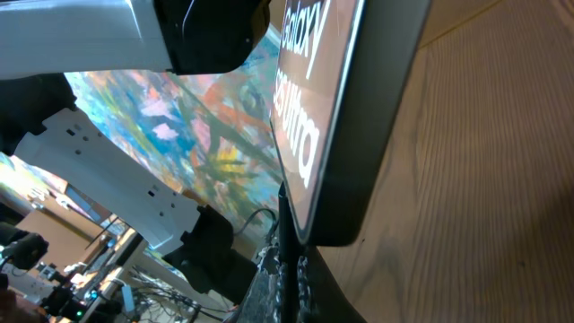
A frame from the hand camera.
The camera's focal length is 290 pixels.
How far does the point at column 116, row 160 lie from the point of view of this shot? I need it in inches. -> 13.1 inches
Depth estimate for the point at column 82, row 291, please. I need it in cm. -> 125.9 centimeters
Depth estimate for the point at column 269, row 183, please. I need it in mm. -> 1294 millimeters
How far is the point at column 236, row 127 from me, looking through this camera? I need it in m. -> 1.107 meters
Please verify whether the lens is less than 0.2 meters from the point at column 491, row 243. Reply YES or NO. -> NO
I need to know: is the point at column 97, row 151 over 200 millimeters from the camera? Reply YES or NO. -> YES
